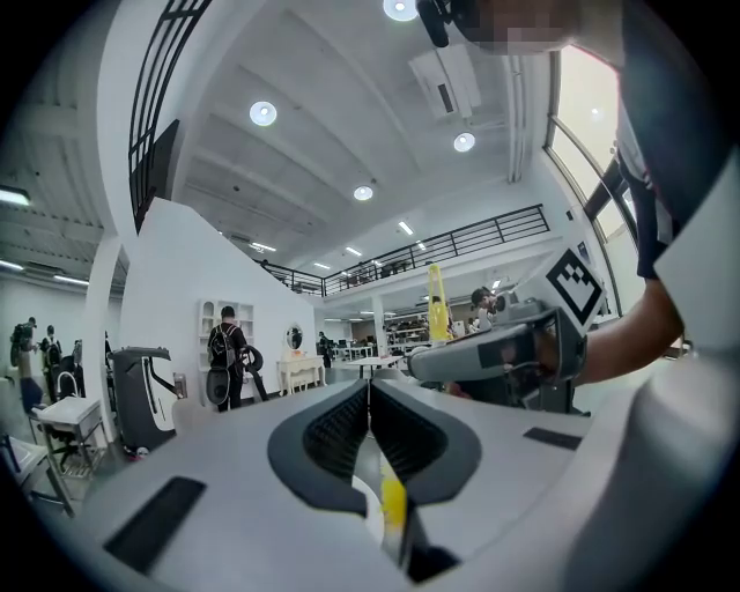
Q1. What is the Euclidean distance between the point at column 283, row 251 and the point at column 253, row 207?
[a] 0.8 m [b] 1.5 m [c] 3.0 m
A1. c

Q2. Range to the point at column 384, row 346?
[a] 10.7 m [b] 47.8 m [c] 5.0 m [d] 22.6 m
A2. c

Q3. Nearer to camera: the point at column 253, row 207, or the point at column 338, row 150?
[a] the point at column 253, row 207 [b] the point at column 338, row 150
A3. b

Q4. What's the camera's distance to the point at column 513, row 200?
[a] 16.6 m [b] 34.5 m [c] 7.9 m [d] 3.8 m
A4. d

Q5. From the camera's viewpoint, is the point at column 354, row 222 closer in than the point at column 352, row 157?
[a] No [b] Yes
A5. a

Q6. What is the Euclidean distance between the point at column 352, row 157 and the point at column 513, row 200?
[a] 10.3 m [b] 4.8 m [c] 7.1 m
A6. b

